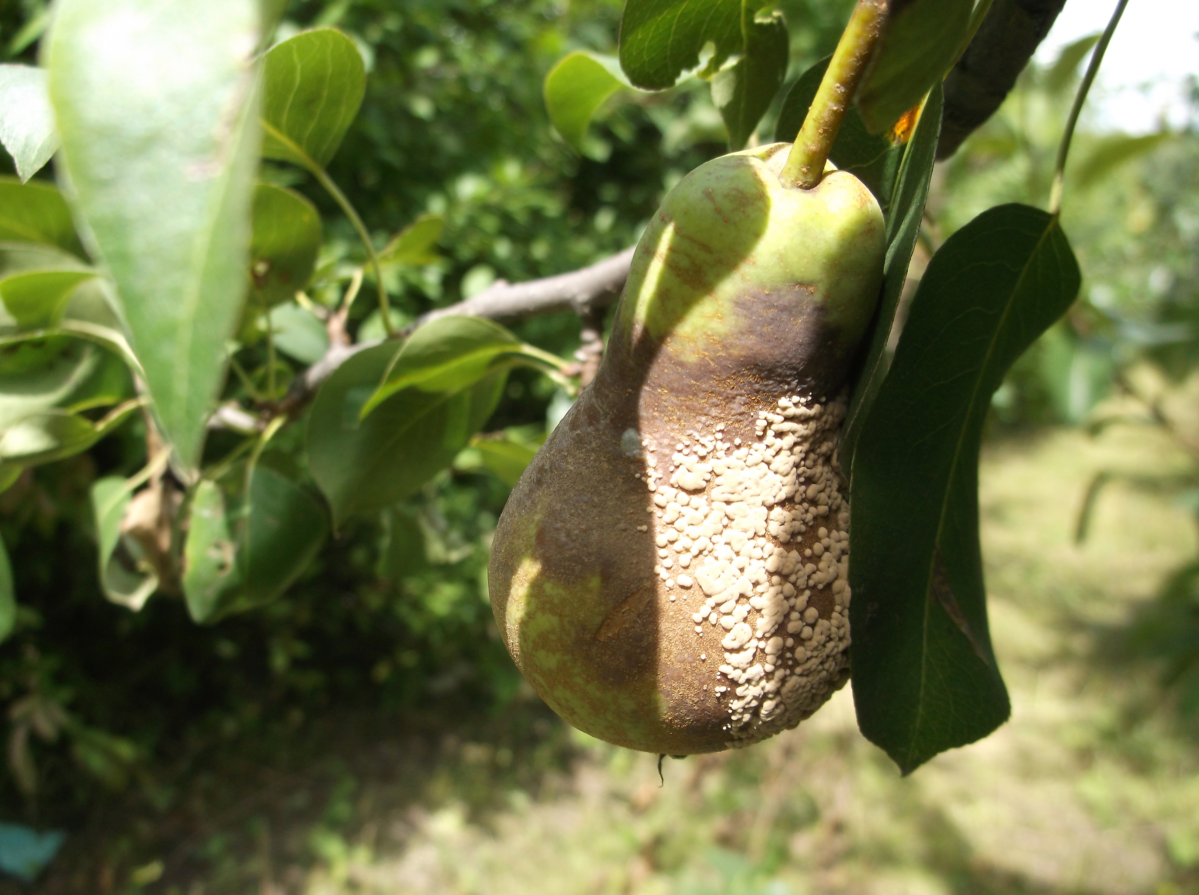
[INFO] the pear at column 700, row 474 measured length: 9.0 cm
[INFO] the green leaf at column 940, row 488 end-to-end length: 8.9 cm
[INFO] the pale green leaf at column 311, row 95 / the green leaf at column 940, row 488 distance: 13.7 cm
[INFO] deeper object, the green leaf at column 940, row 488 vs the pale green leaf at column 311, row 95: the pale green leaf
